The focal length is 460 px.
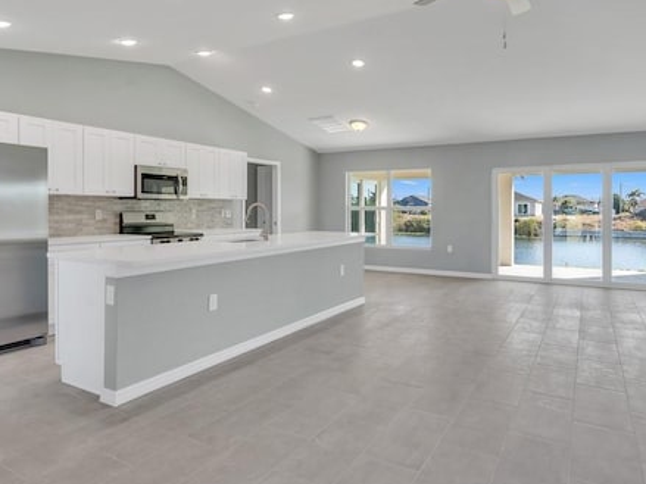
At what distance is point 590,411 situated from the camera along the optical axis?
267 centimetres

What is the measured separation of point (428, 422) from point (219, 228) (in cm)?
522

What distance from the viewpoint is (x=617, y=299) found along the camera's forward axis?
20.0 feet

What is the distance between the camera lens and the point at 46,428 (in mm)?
2577

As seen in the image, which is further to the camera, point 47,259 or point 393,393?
point 47,259

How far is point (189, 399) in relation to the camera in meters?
2.93

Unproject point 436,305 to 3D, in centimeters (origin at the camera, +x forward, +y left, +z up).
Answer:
(577, -144, -79)

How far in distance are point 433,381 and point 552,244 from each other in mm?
5406

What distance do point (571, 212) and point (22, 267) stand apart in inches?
293

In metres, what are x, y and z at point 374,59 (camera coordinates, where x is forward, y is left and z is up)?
(5.25, -0.60, 2.11)

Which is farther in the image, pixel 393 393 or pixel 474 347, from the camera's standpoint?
pixel 474 347

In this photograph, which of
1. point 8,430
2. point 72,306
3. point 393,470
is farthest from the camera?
point 72,306

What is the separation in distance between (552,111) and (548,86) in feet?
3.07

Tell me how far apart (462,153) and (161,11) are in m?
5.95

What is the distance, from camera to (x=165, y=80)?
6150 mm

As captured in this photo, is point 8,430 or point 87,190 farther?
point 87,190

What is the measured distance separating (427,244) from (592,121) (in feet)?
11.3

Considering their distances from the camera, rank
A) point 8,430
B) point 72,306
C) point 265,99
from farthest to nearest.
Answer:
point 265,99, point 72,306, point 8,430

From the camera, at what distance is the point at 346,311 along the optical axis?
5.37m

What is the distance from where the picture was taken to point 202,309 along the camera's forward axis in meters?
3.43

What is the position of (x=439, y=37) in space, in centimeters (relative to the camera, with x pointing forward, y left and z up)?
(460, -119, 209)

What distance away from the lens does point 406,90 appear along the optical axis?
19.9ft

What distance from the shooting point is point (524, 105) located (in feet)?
20.1
